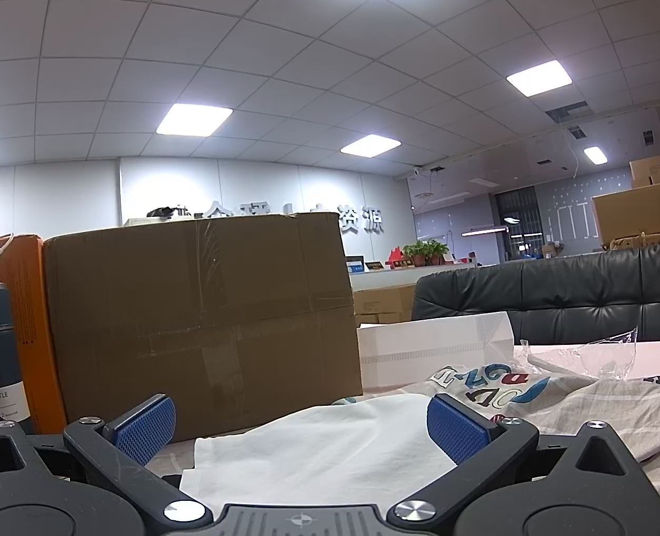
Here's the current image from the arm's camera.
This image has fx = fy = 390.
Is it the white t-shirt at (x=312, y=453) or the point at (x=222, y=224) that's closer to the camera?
the white t-shirt at (x=312, y=453)

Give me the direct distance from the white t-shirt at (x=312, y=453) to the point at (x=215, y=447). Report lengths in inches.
4.0in

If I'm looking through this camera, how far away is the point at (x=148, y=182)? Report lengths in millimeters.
3868mm

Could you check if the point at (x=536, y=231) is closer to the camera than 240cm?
no

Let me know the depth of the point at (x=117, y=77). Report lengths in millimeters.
2341mm

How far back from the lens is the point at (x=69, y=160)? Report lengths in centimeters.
334.8cm

